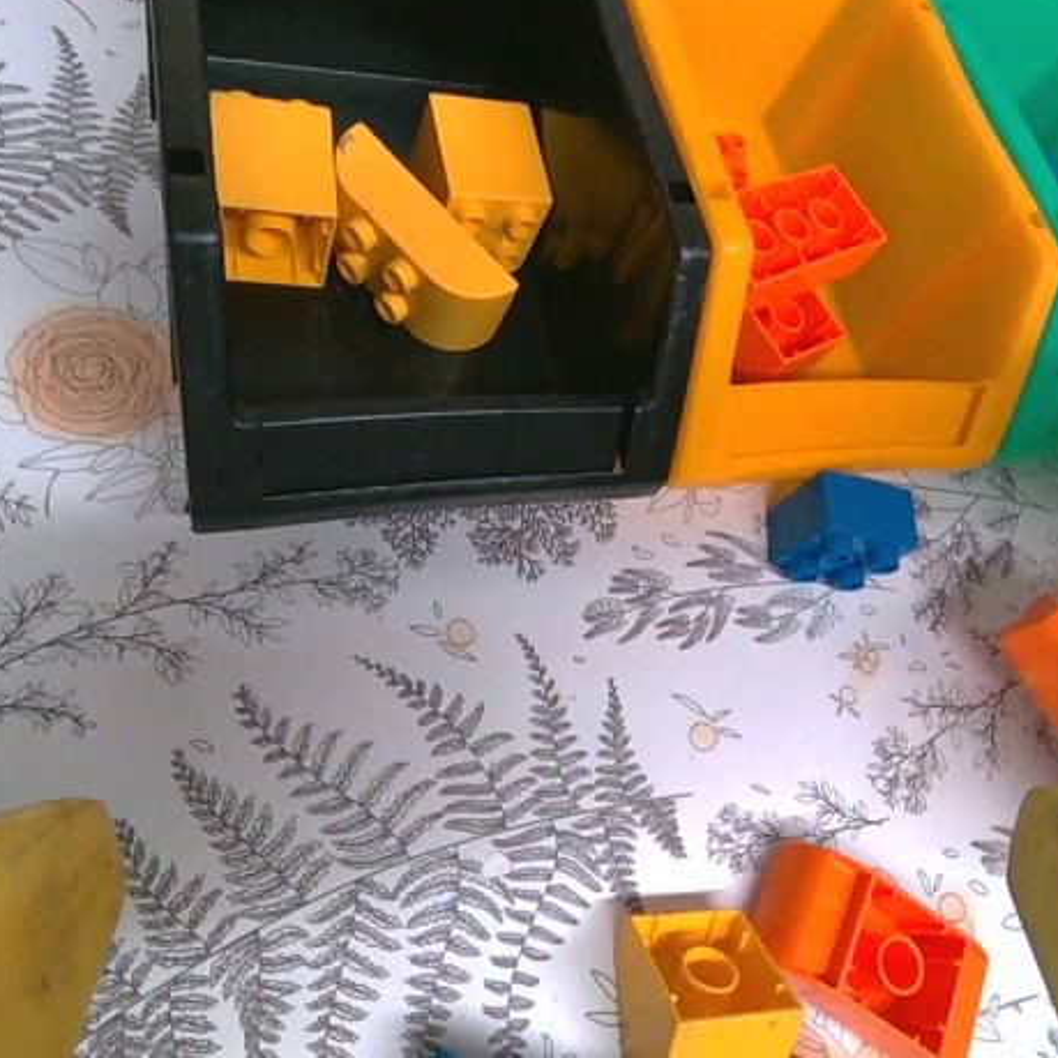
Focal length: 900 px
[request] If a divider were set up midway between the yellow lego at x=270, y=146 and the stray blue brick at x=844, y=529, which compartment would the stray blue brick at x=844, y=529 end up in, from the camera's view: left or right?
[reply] right
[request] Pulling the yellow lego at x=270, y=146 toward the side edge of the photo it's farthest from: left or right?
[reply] right
